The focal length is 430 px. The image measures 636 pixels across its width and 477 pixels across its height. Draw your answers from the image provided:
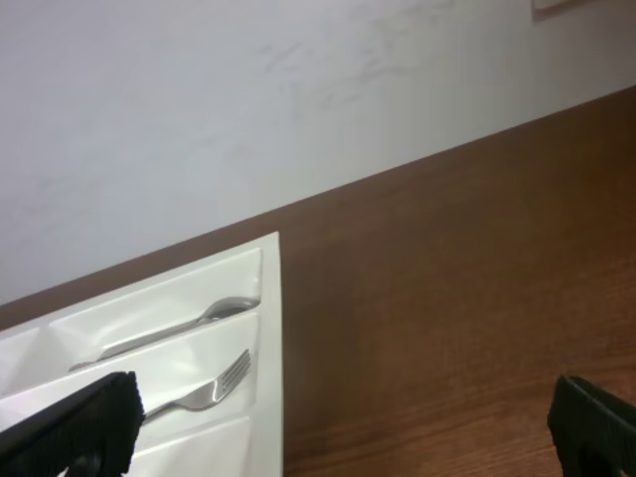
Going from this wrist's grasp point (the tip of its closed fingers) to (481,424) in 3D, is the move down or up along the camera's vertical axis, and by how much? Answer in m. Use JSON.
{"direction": "down", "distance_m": 0.077}

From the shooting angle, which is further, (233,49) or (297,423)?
(233,49)

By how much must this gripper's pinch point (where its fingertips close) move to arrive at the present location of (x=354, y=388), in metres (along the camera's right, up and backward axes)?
(0.022, -0.074, -0.215)

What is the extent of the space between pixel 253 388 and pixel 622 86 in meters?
0.640

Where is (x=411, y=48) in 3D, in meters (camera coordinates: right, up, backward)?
(0.122, 0.246, -0.549)

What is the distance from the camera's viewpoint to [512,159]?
0.524m

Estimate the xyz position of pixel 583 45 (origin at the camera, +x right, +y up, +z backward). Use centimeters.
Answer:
(35.9, 26.0, -55.6)

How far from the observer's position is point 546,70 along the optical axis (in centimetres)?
56.9

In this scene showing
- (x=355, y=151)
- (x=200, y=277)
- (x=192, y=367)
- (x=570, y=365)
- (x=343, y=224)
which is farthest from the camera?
(x=355, y=151)

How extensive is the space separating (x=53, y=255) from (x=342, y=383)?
538 millimetres

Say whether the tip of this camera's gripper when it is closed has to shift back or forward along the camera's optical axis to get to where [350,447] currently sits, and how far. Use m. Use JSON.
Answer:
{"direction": "forward", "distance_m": 0.176}

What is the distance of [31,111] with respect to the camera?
22.14 inches

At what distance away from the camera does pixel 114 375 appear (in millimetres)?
91

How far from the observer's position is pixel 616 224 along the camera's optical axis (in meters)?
0.360

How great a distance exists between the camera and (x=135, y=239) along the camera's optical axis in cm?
65.2

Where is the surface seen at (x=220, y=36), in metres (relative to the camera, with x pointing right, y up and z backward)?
(-0.119, 0.249, -0.533)

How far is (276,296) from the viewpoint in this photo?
0.374 m

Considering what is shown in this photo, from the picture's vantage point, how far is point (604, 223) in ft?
1.196

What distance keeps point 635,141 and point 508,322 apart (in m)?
0.315

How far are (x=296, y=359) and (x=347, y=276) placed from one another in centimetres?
10.9

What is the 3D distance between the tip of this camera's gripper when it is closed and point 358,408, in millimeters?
215

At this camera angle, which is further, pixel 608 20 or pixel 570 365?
pixel 608 20

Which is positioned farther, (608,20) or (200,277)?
(608,20)

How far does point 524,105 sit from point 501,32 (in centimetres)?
10.7

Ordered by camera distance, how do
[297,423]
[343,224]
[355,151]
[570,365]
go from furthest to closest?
1. [355,151]
2. [343,224]
3. [297,423]
4. [570,365]

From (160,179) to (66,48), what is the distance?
0.618 ft

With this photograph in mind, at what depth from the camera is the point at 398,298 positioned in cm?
37.6
